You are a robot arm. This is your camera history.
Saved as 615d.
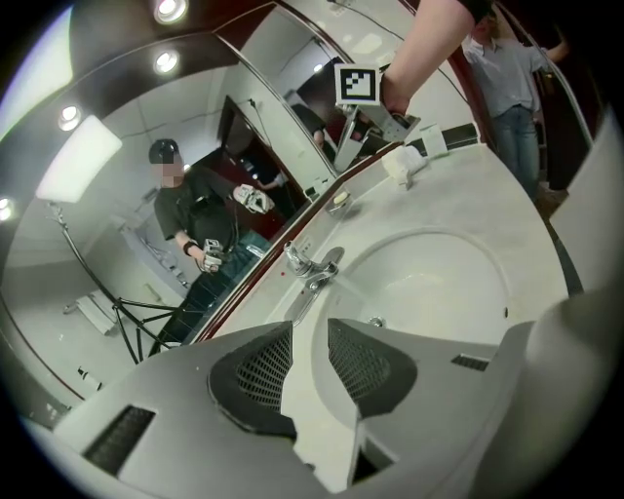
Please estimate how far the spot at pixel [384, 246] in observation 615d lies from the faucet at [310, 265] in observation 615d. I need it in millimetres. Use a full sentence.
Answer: A string stretched from the spot at pixel [384, 246] in observation 615d to the faucet at [310, 265] in observation 615d would measure 214 mm.
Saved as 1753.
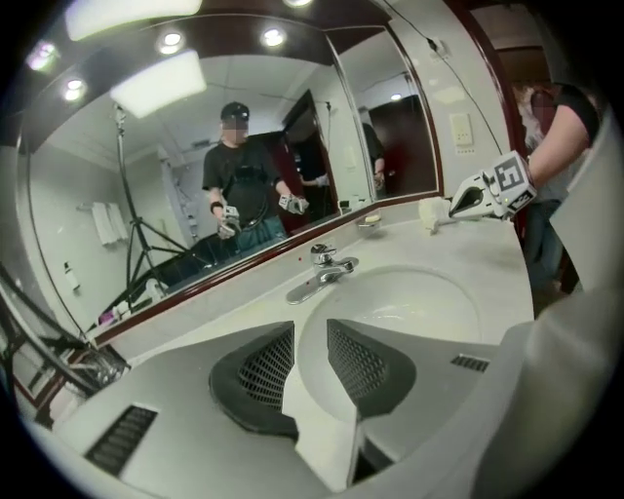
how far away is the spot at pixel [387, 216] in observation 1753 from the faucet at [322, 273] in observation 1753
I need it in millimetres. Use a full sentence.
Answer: Measured in 3D, the distance from the faucet at [322, 273] in observation 1753 to the spot at pixel [387, 216] in observation 1753 is 503 mm.
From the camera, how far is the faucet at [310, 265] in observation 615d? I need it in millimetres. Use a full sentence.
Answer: The z-distance from the camera to the faucet at [310, 265] in observation 615d is 350 mm.
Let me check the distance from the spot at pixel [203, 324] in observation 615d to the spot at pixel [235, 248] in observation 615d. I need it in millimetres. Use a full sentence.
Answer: As the crow flies, the spot at pixel [203, 324] in observation 615d to the spot at pixel [235, 248] in observation 615d is 694 mm.
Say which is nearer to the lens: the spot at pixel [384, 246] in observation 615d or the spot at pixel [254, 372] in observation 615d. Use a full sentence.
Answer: The spot at pixel [384, 246] in observation 615d and the spot at pixel [254, 372] in observation 615d differ in depth, and the closer of them is the spot at pixel [254, 372] in observation 615d.
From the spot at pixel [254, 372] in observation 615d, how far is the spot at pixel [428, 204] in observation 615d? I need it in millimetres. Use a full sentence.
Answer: The vector from the spot at pixel [254, 372] in observation 615d to the spot at pixel [428, 204] in observation 615d has a length of 500 mm.
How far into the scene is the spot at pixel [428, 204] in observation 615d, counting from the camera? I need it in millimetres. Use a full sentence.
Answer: In camera coordinates, the spot at pixel [428, 204] in observation 615d has a depth of 345 mm.
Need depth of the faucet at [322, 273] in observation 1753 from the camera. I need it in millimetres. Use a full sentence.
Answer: The distance from the camera to the faucet at [322, 273] in observation 1753 is 402 mm.
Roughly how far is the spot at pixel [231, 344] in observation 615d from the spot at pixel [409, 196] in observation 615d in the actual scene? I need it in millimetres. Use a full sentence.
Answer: The straight-line distance between the spot at pixel [231, 344] in observation 615d and the spot at pixel [409, 196] in observation 615d is 564 mm.
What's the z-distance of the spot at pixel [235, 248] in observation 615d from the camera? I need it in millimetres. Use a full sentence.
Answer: Judging by eye, the spot at pixel [235, 248] in observation 615d is 939 mm from the camera.
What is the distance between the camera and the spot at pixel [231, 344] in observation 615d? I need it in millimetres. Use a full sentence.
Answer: In camera coordinates, the spot at pixel [231, 344] in observation 615d has a depth of 66 mm.
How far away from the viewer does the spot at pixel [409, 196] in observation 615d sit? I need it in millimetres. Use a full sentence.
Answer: The z-distance from the camera to the spot at pixel [409, 196] in observation 615d is 423 mm.
